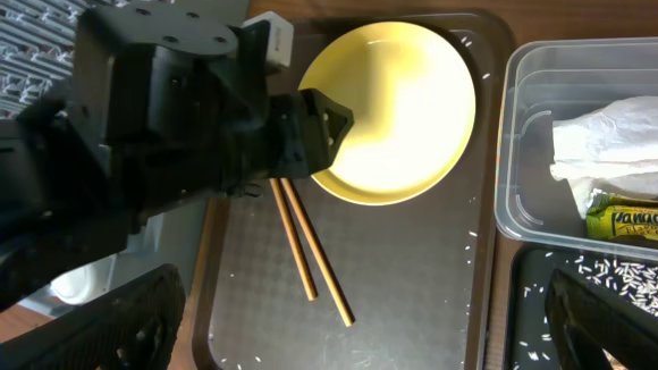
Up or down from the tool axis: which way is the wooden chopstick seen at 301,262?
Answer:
down
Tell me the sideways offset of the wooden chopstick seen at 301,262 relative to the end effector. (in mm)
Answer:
62 millimeters to the left
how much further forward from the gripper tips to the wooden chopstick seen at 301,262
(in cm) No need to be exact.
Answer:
23 centimeters
